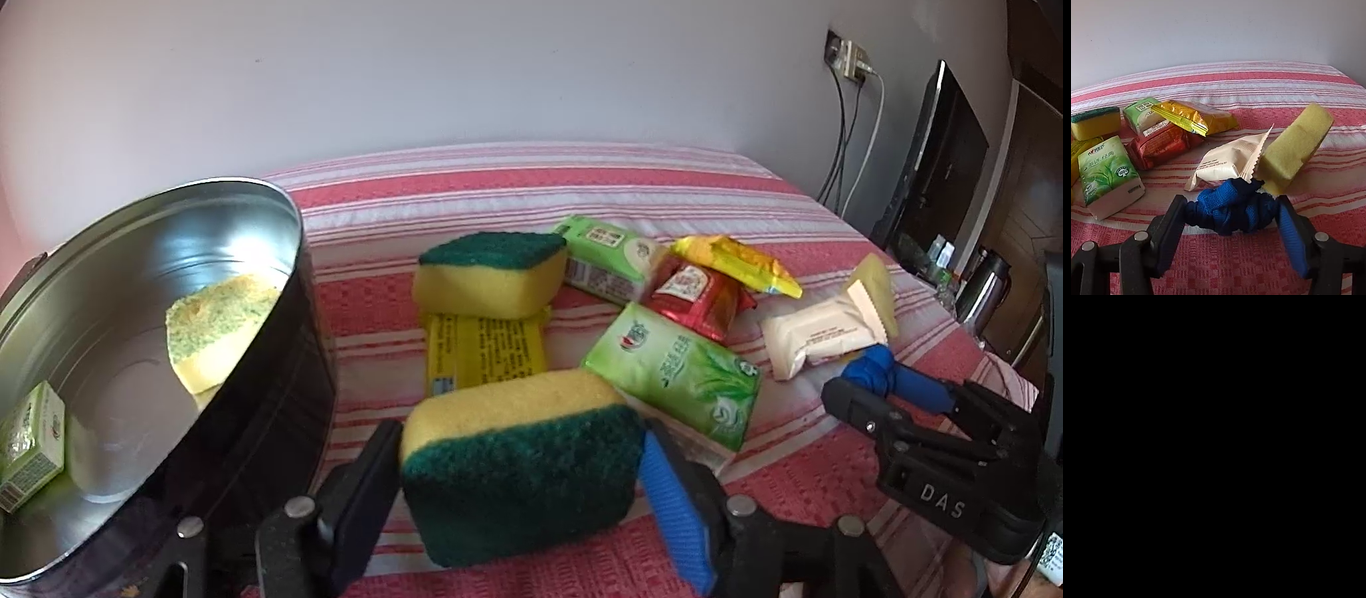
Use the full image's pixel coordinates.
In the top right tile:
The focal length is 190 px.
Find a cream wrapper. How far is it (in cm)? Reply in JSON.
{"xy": [1231, 161], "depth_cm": 11.3}
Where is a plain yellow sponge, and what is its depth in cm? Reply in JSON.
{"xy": [1296, 150], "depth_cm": 11.2}
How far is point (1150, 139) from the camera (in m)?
0.16
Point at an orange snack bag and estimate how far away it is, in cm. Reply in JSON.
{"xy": [1194, 117], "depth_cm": 15.3}
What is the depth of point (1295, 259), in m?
0.07
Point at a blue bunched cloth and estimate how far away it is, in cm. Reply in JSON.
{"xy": [1232, 209], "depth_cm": 9.6}
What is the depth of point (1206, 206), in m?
0.10
